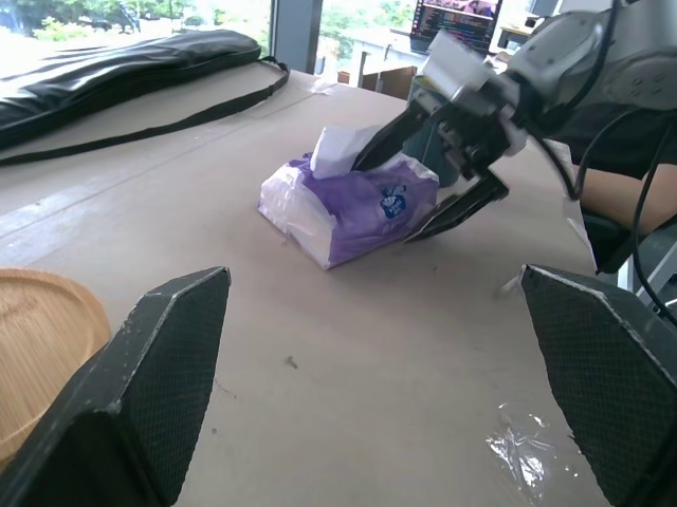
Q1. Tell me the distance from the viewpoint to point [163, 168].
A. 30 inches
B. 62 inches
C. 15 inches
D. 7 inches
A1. C

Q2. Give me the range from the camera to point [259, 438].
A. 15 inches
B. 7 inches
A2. B

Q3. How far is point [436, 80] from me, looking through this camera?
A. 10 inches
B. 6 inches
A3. A

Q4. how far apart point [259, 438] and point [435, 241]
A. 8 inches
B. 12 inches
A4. A

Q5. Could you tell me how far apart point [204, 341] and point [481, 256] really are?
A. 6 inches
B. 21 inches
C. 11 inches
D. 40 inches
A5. C

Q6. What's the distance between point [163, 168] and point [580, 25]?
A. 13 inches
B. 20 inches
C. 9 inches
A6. A

